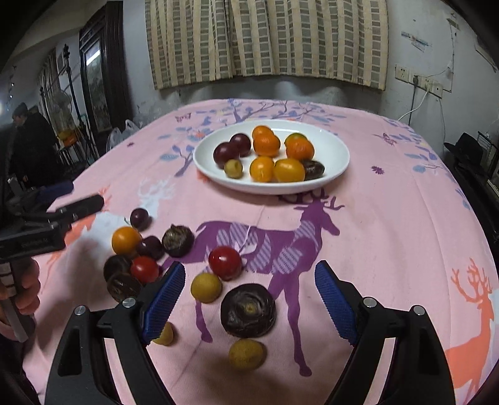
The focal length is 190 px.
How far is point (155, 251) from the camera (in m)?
0.18
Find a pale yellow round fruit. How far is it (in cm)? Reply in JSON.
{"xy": [165, 339], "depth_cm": 11.8}
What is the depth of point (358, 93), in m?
0.77
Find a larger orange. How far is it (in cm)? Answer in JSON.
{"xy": [300, 148], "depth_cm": 26.6}
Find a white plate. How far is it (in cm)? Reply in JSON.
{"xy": [331, 152], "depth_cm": 29.7}
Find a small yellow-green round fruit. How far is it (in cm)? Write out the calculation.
Location: (206, 286)
Edge pixels: (192, 280), (220, 294)
Span in the image = sqrt((220 - 192)^2 + (294 - 280)^2) = 31 px
Physical span ≈ 2.6 cm
Depth = focal length * physical span / span in the image = 190 * 2.6 / 31 = 15.9 cm
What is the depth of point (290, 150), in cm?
27.5
